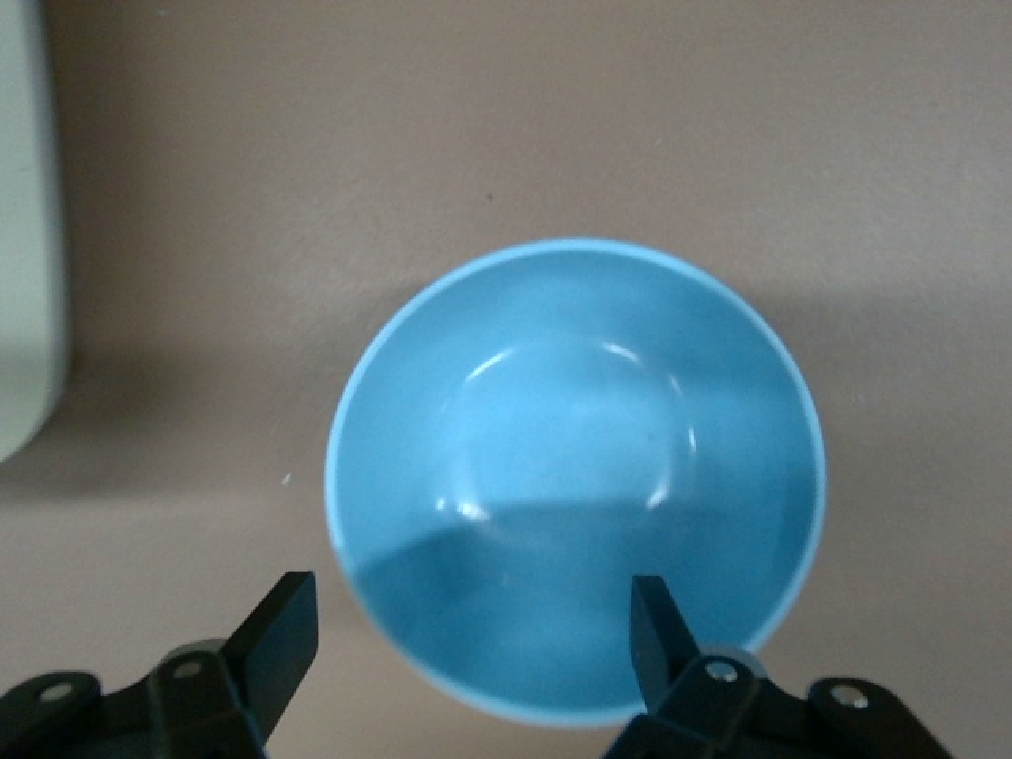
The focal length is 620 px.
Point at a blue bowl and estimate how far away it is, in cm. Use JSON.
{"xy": [577, 475], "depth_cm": 20.9}
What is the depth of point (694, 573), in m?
0.195
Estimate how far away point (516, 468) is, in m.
0.209
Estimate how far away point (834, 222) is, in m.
0.208
